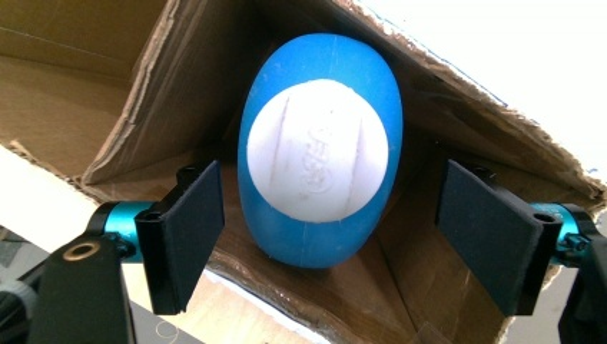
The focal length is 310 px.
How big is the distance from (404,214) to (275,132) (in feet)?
0.572

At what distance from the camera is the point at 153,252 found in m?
0.067

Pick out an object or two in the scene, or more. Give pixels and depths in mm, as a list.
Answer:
- blue bottle (319, 152): 91 mm

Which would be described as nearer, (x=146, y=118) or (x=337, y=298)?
(x=146, y=118)

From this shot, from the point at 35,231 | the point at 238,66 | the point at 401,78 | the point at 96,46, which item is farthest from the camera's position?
the point at 35,231

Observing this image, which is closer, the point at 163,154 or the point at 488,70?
the point at 163,154

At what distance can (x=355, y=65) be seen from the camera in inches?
3.78

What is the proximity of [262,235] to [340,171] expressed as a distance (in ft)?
0.148

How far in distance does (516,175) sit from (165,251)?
13.2 cm

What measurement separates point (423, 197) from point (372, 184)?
0.147 m

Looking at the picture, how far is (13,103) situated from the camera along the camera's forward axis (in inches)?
5.01

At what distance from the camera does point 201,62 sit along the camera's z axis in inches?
5.17

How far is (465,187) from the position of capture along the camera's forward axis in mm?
88

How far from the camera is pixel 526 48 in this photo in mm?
238

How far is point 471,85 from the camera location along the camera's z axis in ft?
0.300

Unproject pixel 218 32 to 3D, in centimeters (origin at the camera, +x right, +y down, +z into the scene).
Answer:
(-3.6, -6.0, 13.2)

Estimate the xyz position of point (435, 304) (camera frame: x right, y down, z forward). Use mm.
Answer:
(64, 64, 149)

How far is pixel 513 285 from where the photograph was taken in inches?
2.78
